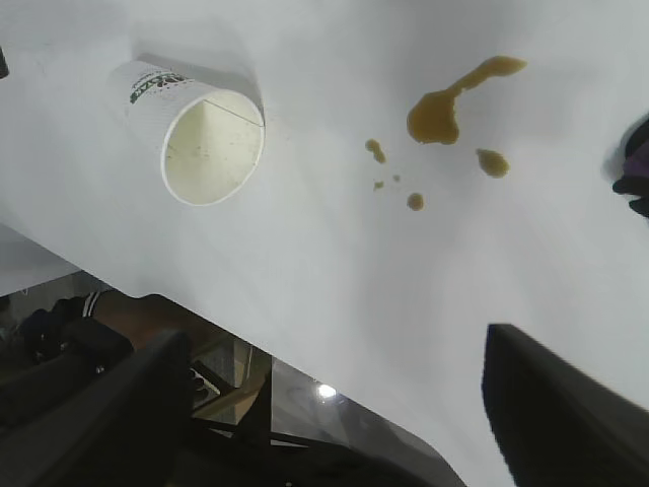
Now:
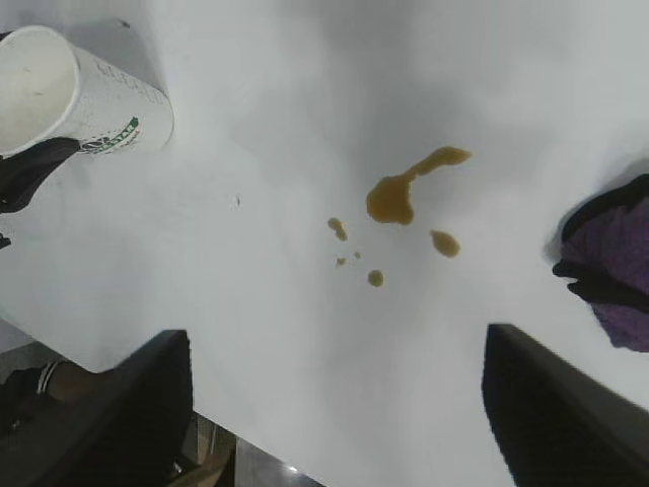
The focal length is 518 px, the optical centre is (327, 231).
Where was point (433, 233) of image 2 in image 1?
[480, 152]
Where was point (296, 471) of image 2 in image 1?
[334, 391]
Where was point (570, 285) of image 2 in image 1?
[632, 202]
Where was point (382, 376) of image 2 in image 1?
[422, 302]
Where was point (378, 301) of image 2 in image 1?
[419, 226]
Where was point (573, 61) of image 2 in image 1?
out of view
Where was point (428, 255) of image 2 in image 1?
[473, 175]
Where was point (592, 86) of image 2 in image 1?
out of view
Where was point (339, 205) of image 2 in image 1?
[378, 127]
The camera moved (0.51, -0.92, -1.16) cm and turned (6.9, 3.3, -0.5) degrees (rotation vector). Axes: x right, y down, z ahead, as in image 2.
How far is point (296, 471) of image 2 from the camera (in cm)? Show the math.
Match in image 1: (334, 391)
Lens distortion: small
With the camera's turn undone = (334, 391) rotated by (-6.9, -3.3, 0.5) degrees = (302, 462)
Parallax in y = 462 - 471 = -9 px, too small to triangulate
Depth by eye: about 41.4 cm
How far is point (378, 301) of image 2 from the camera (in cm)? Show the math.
Match in image 1: (419, 226)
Lens distortion: small
With the camera's turn undone = (419, 226) rotated by (-6.9, -3.3, 0.5) degrees = (389, 289)
Parallax in y = 289 - 301 = -12 px
Pixels from centre = 289 - 231 = 58 px
Depth = (focal length * move down - pixels from centre * move ahead) / parallax = (518 * (-0.92) - 58 * (-1.16)) / (-12) = (-476.56 - (-67.28)) / (-12) = -409.28 / (-12) = 34.1 cm
